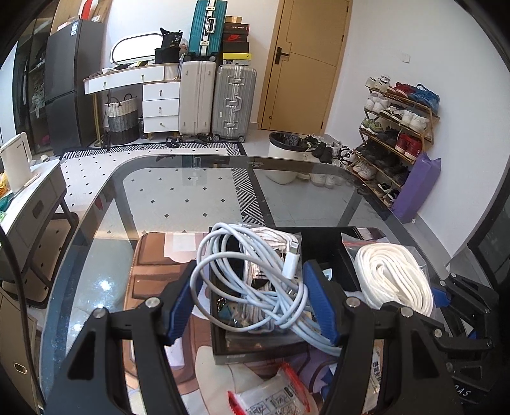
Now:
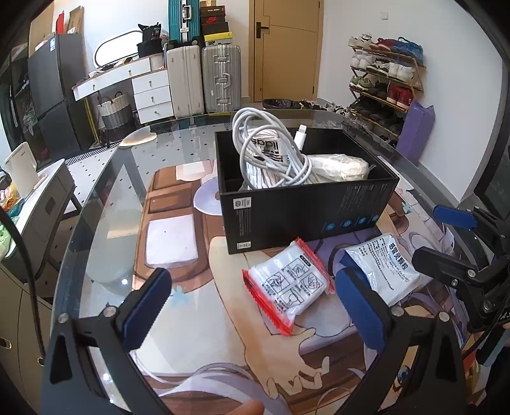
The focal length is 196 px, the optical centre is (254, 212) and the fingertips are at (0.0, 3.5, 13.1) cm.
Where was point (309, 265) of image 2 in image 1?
[291, 396]
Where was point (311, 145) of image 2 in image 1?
[309, 240]
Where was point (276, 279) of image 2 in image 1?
[259, 407]
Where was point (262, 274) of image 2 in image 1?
[247, 401]
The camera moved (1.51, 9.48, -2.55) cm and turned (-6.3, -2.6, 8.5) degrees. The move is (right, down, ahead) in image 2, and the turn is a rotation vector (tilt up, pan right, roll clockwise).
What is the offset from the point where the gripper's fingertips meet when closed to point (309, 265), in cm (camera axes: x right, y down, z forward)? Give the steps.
In image 1: (291, 396)
Lens distortion: too large to triangulate
Depth by eye ≈ 14.9 cm
Right of the camera ≈ 4.4 cm
Down from the camera ≈ 4.3 cm
From the fingertips = (right, down, depth) − fingertips = (4.4, 4.3, 14.9) − (0.0, 3.5, 13.1) = (4.4, 0.8, 1.8) cm
Between the fingers? no
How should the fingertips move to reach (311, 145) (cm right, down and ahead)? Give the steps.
In image 1: (309, 240)
Lens distortion: too large to triangulate
Depth by eye ≈ 24.9 cm
Right of the camera ≈ 7.8 cm
Down from the camera ≈ -9.2 cm
From the fingertips = (right, down, depth) − fingertips = (7.8, -9.2, 24.9) − (0.0, 3.5, 13.1) = (7.8, -12.7, 11.8) cm
Between the fingers? no
